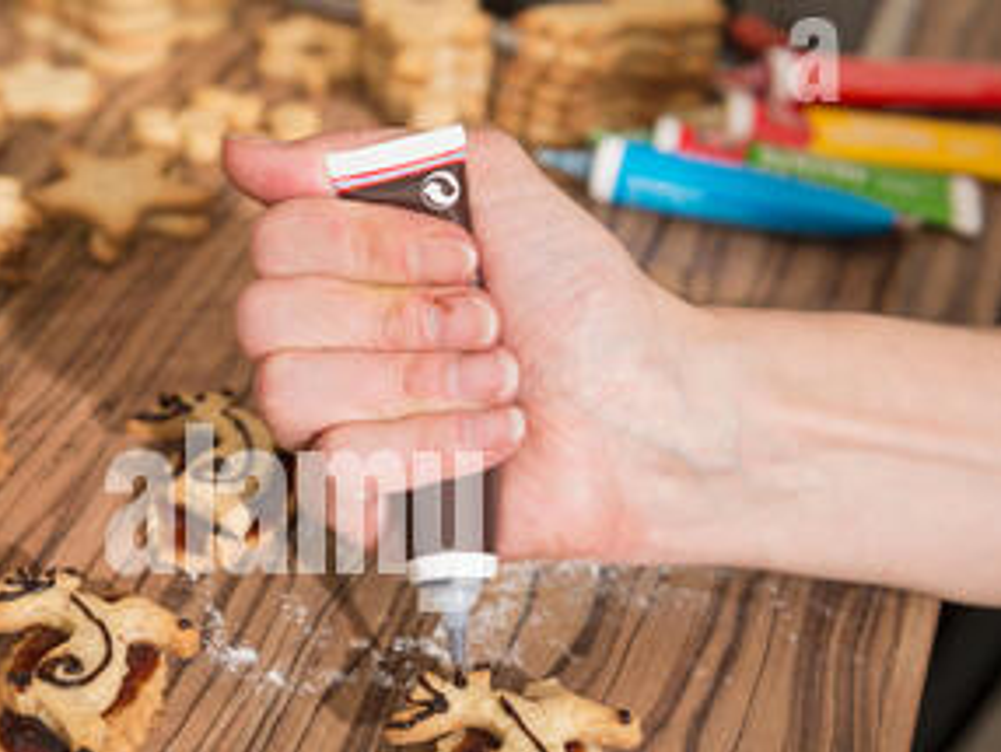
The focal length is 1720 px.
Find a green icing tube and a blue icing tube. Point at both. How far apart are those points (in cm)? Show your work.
Green icing tube: at (883, 187), depth ≈ 60.1 cm
Blue icing tube: at (719, 194), depth ≈ 58.5 cm
Offset across the image ≈ 6.2 cm
Depth offset = 60.1 − 58.5 = 1.6 cm
Total distance = √(offset across the image² + depth offset²) = √(6.2² + 1.6²) = 6.4 cm
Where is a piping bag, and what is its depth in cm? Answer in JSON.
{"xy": [439, 505], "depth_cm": 43.9}
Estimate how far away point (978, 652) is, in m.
0.62
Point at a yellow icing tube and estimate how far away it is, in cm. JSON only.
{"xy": [925, 145], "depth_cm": 62.3}
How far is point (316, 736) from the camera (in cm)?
44.2
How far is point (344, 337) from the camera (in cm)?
46.0
